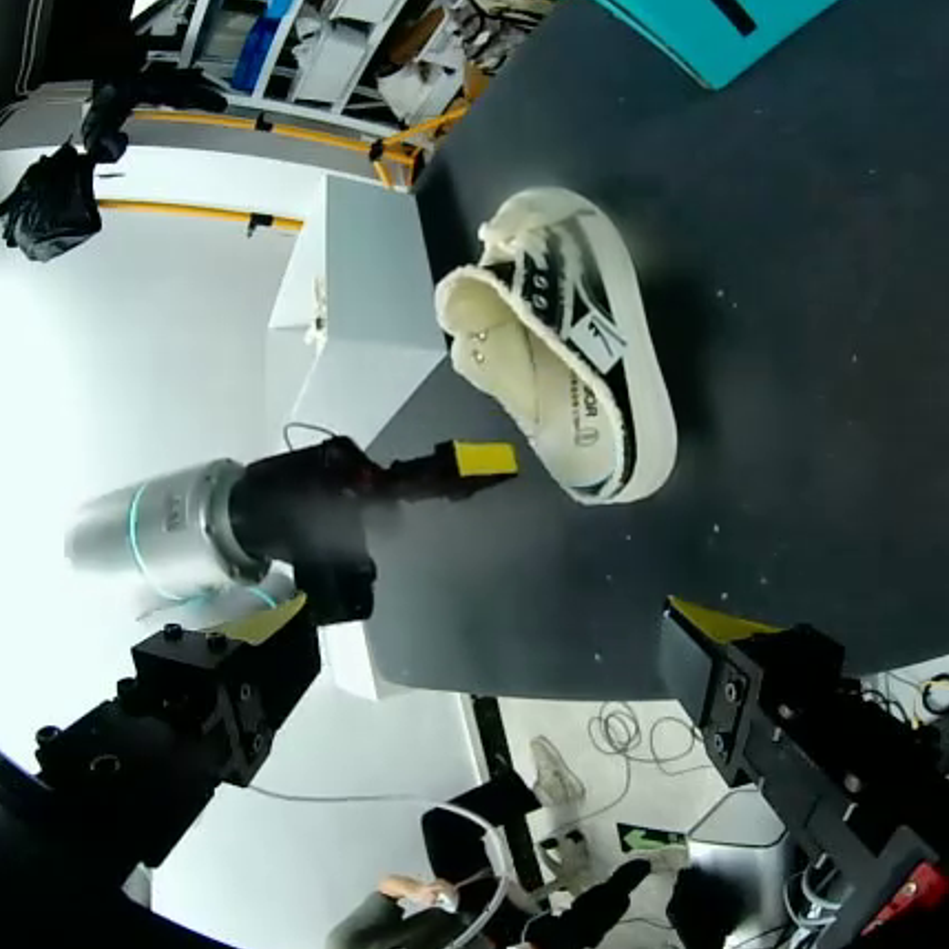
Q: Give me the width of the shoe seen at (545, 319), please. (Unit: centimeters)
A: ~12cm
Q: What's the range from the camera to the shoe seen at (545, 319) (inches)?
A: ~10in
